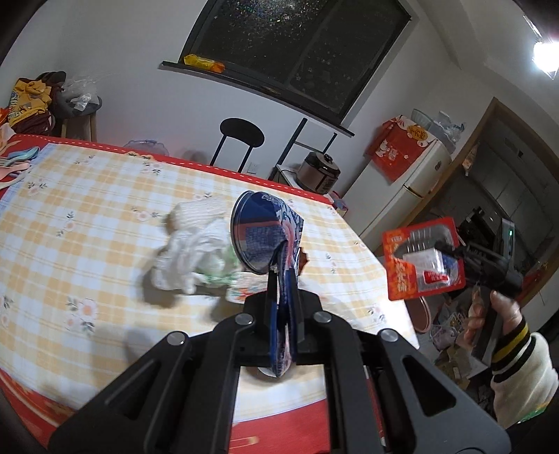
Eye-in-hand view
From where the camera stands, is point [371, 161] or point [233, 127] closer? point [233, 127]
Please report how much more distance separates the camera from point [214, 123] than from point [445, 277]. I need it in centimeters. 94
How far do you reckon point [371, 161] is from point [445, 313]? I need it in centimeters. 195
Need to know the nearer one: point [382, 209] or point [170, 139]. point [170, 139]
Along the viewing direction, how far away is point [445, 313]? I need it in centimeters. 179
